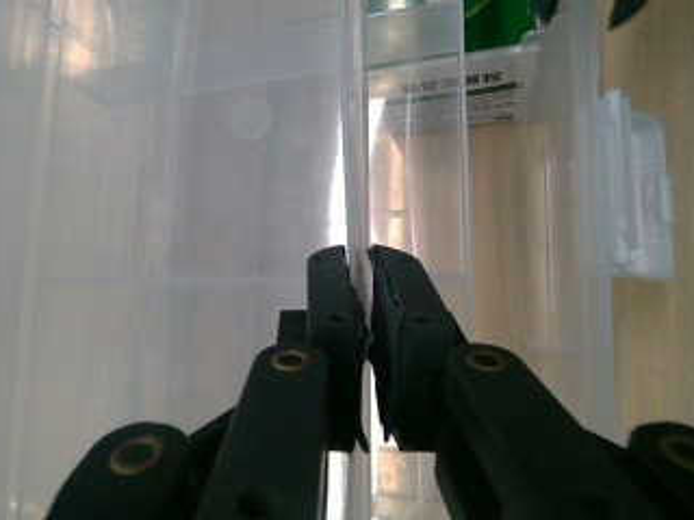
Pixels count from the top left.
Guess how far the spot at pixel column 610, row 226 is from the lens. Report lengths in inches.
6.6 in.

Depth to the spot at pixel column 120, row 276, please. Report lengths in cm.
20.8 cm.

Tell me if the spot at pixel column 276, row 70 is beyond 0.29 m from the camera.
No.

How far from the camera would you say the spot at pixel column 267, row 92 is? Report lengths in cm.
19.9 cm.

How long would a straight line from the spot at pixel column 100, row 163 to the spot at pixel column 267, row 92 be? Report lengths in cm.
8.9 cm.

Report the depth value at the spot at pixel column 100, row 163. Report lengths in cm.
21.5 cm.

